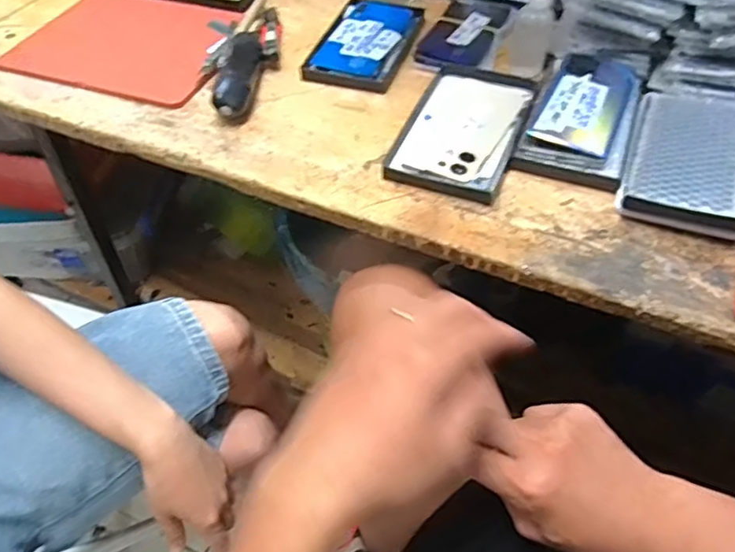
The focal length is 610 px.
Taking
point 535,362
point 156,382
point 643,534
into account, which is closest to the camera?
point 643,534

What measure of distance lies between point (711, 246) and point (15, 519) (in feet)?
2.059

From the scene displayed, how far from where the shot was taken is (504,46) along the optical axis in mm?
680

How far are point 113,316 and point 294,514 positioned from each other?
370 millimetres

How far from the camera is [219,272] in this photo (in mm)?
1230

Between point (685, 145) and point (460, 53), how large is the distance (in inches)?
9.98

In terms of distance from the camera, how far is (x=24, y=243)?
1048mm

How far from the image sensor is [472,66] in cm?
66.3

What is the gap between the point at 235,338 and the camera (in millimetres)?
595

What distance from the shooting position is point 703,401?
3.271ft

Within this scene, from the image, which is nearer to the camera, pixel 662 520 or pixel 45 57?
pixel 662 520

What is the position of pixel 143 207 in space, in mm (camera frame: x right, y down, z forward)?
(-406, -124, 1095)

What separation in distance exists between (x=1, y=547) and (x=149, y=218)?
0.689 m

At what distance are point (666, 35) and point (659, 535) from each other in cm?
47.7

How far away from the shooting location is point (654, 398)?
102.5 centimetres

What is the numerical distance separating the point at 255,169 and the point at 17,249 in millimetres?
714

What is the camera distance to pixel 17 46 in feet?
2.285

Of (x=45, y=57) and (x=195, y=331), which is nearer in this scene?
(x=195, y=331)

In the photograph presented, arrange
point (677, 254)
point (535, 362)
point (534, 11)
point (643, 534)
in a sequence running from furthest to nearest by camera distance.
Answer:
1. point (535, 362)
2. point (534, 11)
3. point (677, 254)
4. point (643, 534)

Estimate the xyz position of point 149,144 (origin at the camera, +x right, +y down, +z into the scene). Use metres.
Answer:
(-0.212, -0.128, 0.590)

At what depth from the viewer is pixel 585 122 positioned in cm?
56.7

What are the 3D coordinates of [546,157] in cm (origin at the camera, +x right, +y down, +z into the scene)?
(16.0, -10.6, 55.7)

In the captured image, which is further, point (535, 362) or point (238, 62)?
point (535, 362)
